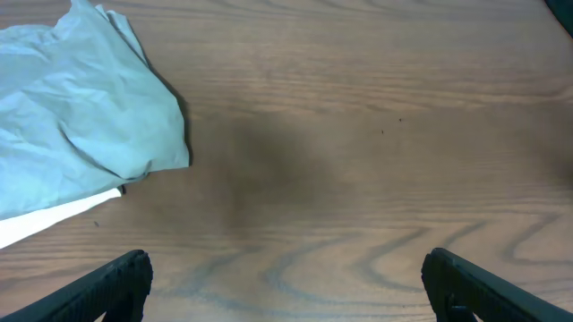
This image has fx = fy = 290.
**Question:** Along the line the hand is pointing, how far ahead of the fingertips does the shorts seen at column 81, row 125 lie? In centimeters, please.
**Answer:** Ignoring sideways offset, the shorts are ahead of the fingertips along the gripper's pointing direction by 22.9 cm.

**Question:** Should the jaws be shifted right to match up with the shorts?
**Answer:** Nope.

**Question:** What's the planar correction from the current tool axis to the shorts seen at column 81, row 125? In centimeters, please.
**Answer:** The sideways and vertical offset from the gripper's axis to the shorts seen at column 81, row 125 is 22.7 cm to the left and 3.1 cm down.

